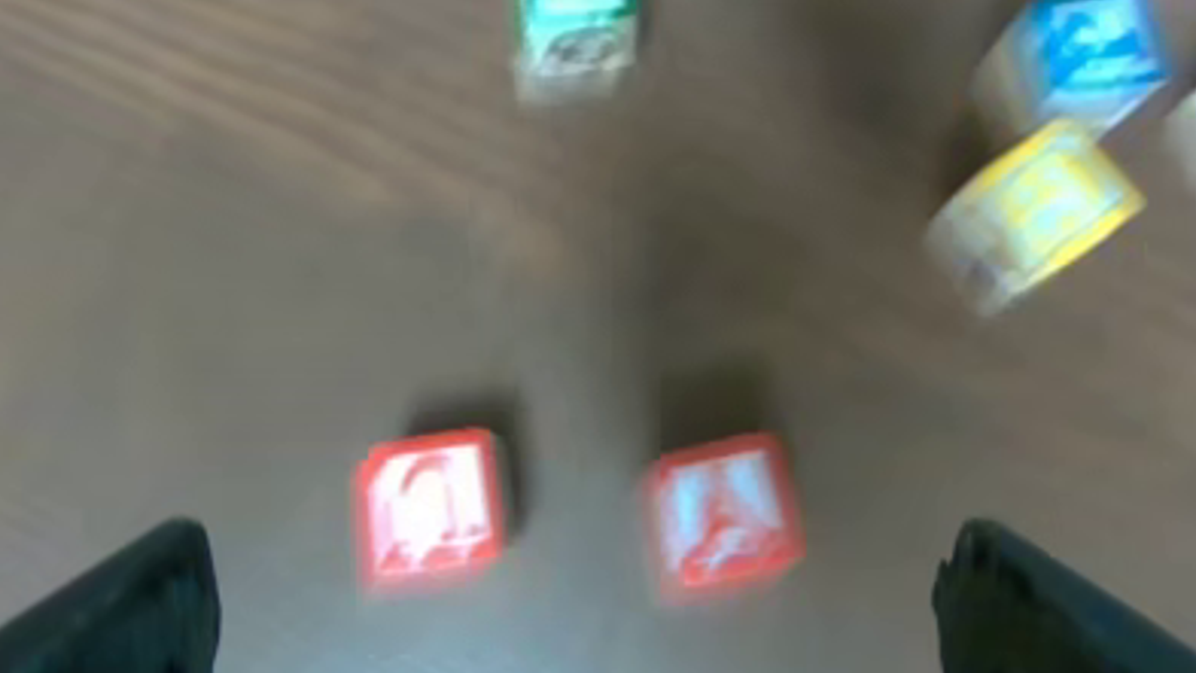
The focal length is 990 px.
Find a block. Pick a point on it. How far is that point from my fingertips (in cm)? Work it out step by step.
Where the fingertips would meet: at (559, 580), depth ≈ 9.5 cm
Block: at (722, 516), depth ≈ 23.0 cm
Ahead = object depth - fingertip depth = 23.0 - 9.5 = 13.5 cm
Right of the fingertips ≈ 3.6 cm
Down from the fingertips ≈ 3.3 cm
Distance = √(ahead² + right² + down²) = √(13.5² + 3.6² + 3.3²) = 14.4 cm
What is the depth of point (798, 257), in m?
0.276
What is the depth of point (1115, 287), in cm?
26.9
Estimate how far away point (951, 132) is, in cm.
28.4
